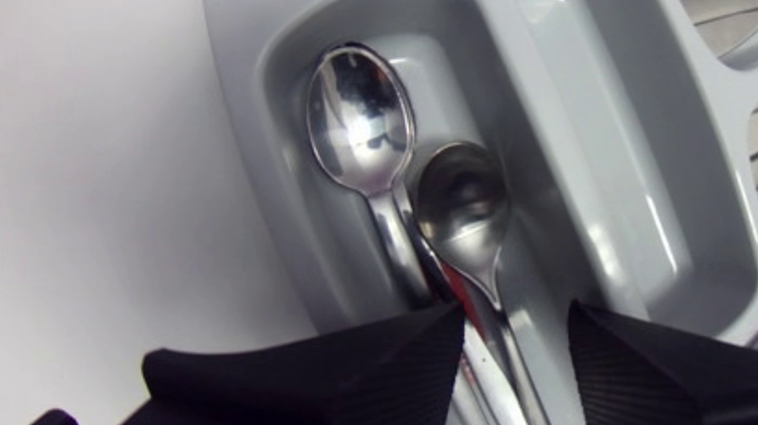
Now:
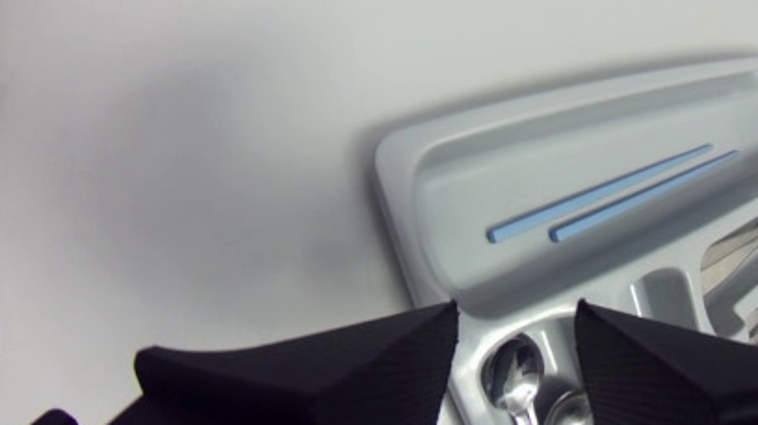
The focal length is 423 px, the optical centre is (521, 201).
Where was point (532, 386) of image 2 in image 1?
[390, 140]
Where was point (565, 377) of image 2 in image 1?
[458, 136]
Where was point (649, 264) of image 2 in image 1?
out of view
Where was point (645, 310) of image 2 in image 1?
[593, 38]
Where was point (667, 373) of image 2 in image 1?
on the gripper
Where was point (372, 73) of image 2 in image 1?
out of view
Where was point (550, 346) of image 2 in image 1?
[430, 84]
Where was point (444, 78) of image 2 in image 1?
out of view
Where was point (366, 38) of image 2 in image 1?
out of view
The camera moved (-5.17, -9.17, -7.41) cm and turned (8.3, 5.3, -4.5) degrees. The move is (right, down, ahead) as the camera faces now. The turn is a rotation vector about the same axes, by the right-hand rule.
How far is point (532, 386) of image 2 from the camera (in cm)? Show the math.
In image 1: (390, 140)
Lens distortion: too large to triangulate
Depth by eye: about 18.6 cm
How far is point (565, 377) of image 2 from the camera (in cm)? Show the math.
In image 1: (458, 136)
Lens distortion: too large to triangulate
Depth by eye: about 19.8 cm
